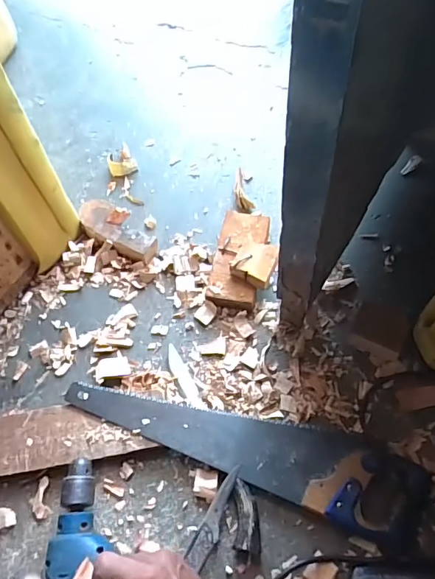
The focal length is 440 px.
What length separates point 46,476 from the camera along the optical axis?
1.985 ft

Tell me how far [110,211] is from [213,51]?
536mm

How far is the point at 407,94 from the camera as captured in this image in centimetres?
59.7

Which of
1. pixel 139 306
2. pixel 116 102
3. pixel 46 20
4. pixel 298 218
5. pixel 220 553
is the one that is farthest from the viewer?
pixel 46 20

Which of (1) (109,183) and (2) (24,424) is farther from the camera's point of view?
(1) (109,183)

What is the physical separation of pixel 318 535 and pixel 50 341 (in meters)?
0.481

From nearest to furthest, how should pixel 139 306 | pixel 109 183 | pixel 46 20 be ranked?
pixel 139 306, pixel 109 183, pixel 46 20

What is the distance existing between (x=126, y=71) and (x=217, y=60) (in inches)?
8.63

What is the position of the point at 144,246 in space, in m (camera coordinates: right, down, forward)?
(-0.124, -0.073, 0.754)

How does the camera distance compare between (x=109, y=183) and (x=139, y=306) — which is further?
(x=109, y=183)

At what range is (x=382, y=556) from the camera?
529mm

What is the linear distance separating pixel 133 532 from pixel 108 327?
0.298m

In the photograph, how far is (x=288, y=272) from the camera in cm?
59.2

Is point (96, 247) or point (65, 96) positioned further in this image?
point (65, 96)

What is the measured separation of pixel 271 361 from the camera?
66.8cm

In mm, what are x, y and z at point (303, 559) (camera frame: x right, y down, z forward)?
(105, 329, 539)

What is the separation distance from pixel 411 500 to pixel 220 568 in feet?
0.820

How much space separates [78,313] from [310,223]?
426mm

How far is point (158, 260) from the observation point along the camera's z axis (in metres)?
0.768

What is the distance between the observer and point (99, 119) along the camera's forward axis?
98.4cm

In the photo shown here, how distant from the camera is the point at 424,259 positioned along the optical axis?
2.301 feet

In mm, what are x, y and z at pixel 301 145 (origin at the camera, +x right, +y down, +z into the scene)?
(79, -137, 419)

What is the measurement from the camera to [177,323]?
2.330 feet
